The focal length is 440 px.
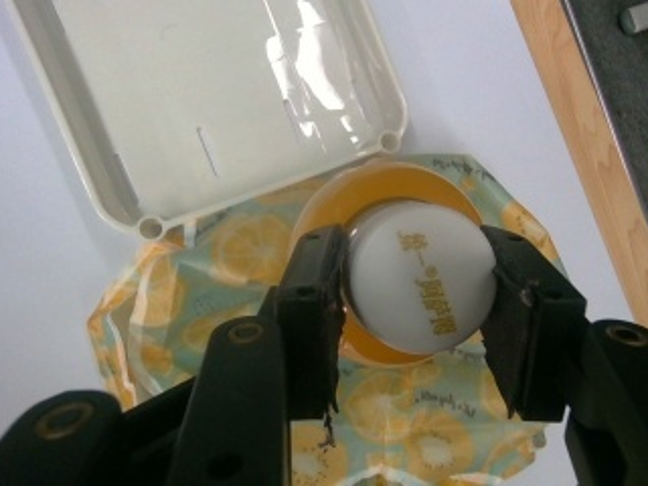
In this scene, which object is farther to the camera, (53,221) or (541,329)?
(53,221)

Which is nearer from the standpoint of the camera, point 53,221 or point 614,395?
point 614,395

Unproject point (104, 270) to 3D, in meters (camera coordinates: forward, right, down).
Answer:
(0.298, -0.141, 0.018)

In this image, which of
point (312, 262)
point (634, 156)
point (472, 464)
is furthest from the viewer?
point (634, 156)

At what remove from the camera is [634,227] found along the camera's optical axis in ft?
1.33

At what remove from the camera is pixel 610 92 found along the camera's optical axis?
1.09 meters

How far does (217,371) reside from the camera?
0.210 feet

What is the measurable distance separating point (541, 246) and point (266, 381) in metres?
0.25

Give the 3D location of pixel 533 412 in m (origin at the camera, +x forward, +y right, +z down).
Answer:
(0.078, 0.039, 0.032)

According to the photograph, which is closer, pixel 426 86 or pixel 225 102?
pixel 225 102

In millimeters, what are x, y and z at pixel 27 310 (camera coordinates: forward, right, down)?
(289, -182, 42)

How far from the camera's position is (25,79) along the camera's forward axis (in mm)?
292

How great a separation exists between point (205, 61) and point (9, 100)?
120mm

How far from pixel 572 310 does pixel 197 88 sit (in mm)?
295

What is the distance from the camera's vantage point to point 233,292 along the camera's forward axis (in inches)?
10.64

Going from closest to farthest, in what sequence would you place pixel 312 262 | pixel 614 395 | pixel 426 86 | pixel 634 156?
1. pixel 614 395
2. pixel 312 262
3. pixel 426 86
4. pixel 634 156

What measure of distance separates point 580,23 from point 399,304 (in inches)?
52.26

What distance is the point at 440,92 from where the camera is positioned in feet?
1.14

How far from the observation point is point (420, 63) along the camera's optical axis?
0.34 meters

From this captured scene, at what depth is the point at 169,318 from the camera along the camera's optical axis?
0.850 ft

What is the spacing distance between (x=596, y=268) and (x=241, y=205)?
31.5cm

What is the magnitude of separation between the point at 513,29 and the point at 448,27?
0.06m

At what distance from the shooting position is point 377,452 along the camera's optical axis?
0.25 metres
